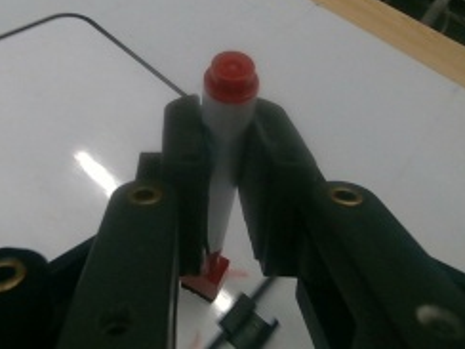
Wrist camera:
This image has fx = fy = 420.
the red cap at <229, 77> - width	1 centimetre
lens-to-red cap at <229, 77> distance	8 centimetres
